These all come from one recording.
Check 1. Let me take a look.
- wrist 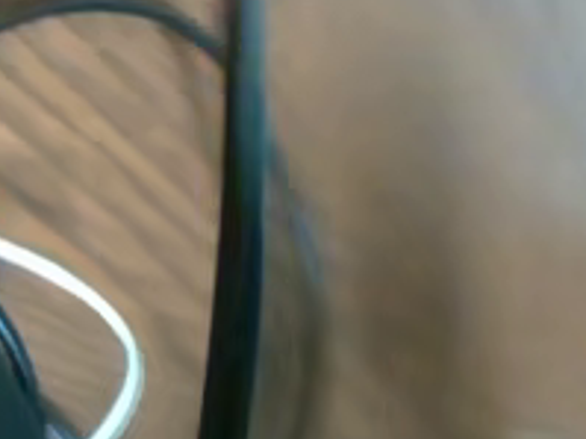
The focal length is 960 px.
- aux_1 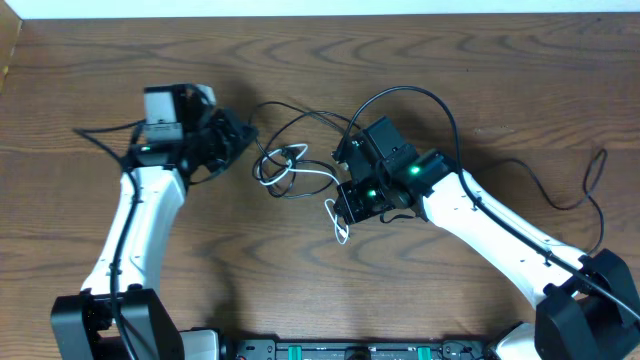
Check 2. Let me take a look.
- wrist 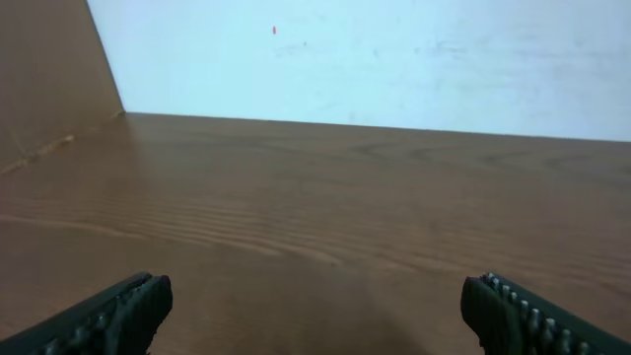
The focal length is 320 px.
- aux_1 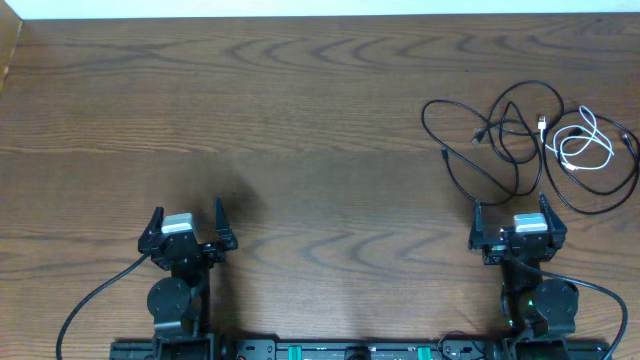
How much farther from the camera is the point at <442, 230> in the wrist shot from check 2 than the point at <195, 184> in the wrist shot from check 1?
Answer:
5.5 centimeters
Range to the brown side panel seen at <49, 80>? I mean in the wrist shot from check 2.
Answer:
55.1 centimeters
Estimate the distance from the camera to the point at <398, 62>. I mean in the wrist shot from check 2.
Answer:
55.2 centimeters
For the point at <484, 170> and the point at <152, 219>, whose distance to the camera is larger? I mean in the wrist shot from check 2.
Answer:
the point at <484, 170>
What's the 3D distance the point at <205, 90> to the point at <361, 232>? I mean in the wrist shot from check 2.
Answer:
46.1 centimeters
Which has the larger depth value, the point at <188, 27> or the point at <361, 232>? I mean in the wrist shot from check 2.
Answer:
the point at <188, 27>
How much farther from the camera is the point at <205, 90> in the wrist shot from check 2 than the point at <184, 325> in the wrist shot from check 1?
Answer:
33.0 centimeters
